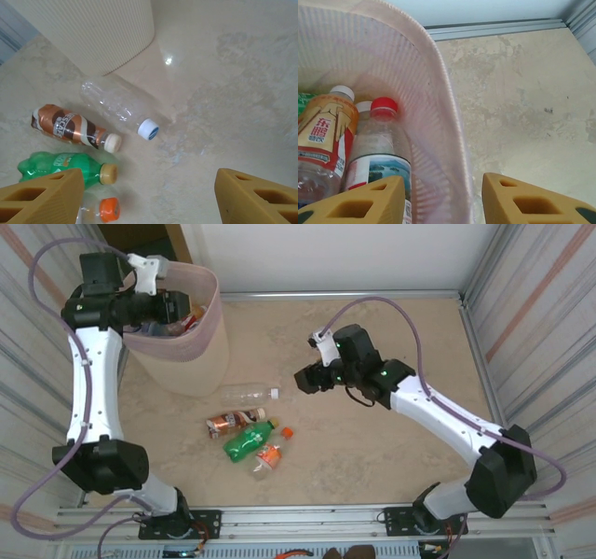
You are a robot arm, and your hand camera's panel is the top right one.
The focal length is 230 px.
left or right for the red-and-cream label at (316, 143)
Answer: left
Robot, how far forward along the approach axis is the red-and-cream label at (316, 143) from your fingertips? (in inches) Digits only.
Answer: 3.3
